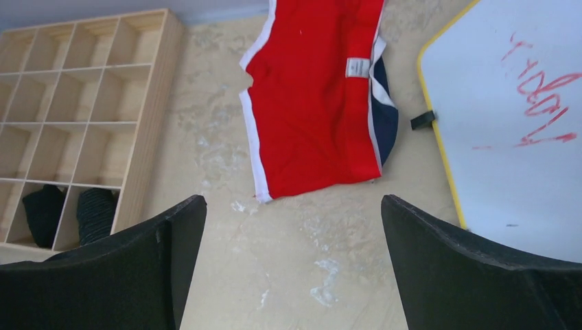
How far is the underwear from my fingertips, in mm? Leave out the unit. 297
